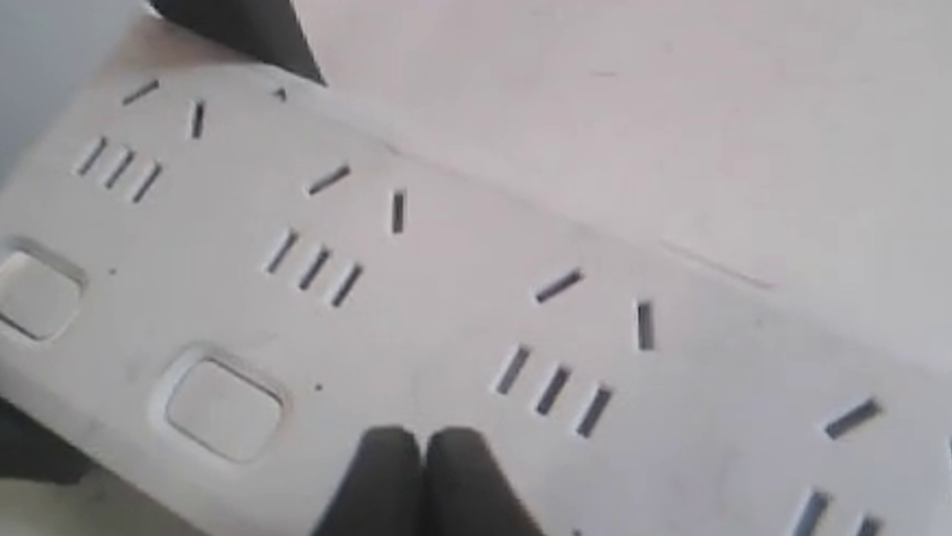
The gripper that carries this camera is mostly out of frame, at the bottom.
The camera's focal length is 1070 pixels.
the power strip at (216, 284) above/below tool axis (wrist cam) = up 0.012 m
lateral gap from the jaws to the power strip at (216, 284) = left 0.025 m
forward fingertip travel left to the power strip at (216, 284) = 0.041 m
